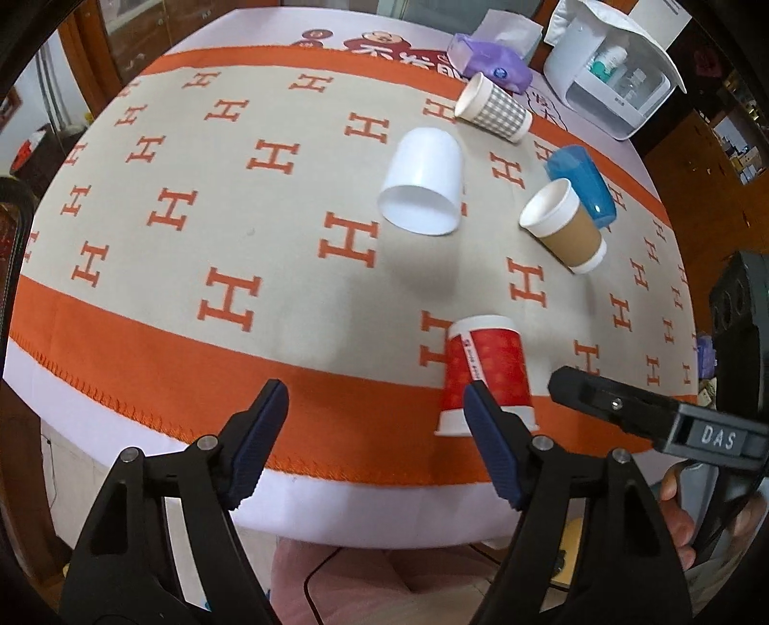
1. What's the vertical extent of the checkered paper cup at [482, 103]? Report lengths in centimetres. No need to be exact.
7
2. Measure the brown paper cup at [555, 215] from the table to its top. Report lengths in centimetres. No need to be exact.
7
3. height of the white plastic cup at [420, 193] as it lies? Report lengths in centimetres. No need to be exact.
6
